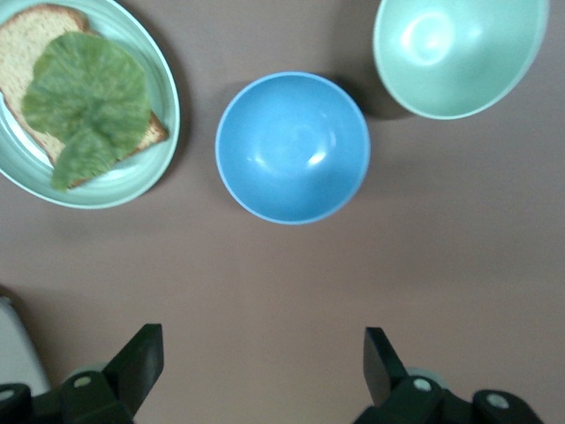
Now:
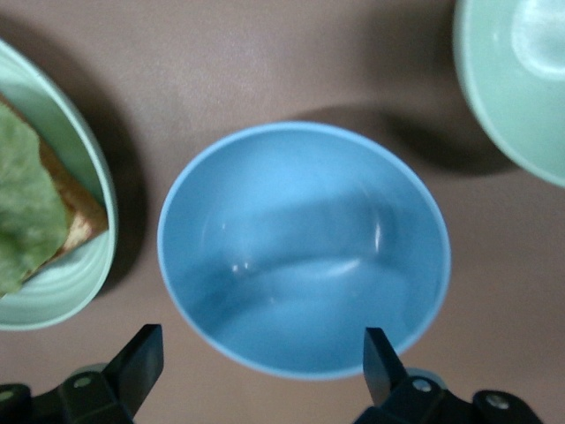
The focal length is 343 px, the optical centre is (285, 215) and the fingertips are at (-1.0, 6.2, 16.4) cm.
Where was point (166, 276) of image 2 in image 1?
[219, 158]
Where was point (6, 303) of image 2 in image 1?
[78, 193]
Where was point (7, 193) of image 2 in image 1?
[112, 106]
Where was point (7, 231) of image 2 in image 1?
[105, 132]
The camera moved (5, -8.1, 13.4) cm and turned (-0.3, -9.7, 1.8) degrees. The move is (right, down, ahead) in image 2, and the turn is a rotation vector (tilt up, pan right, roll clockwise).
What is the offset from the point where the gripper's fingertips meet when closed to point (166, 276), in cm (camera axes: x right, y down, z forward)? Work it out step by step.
Same point in image 1: (219, 158)
Lens distortion: small
Without the rotation = (219, 158) rotated by (0.3, 9.7, -1.8) degrees = (276, 158)
Parallax in y = 158 − 276 = -118 px
Pixels from centre = 158 − 215 = -57 px
Depth = (focal length × move down − pixels from centre × move ahead) ÷ parallax = (343 × (-8.1) − (-57) × 13.4) ÷ (-118) = (-2778.3 − (-763.8)) ÷ (-118) = -2014.5 ÷ (-118) = 17.1 cm
Right of the camera = (x − centre x) × depth ÷ focal length = (166 − 285) × 17.1 ÷ 343 = -5.9 cm
Down from the camera = (y − centre y) × depth ÷ focal length = (276 − 215) × 17.1 ÷ 343 = 3.0 cm
From the fingertips = (right, down, depth) − fingertips = (-5.9, 3.0, 17.1) − (-1.0, 6.2, 16.4) = (-4.9, -3.2, 0.7) cm
Between the fingers? no
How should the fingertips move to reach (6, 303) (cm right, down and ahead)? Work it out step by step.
Same point in image 1: (78, 193)
Lens distortion: small
Without the rotation = (78, 193) rotated by (0.3, 9.7, -1.8) degrees = (150, 198)
Parallax in x = 150 − 6 = 144 px
Pixels from centre = 150 − 285 = -135 px
Depth = (focal length × move right − pixels from centre × move ahead) ÷ parallax = (343 × 5 − (-135) × 13.4) ÷ 144 = (1715 − (-1809)) ÷ 144 = 3524 ÷ 144 = 24.5 cm
Right of the camera ≈ -20.1 cm
Down from the camera ≈ 6.3 cm
From the fingertips = (right, down, depth) − fingertips = (-20.1, 6.3, 24.5) − (-1.0, 6.2, 16.4) = (-19.1, 0.1, 8.1) cm
Between the fingers? no
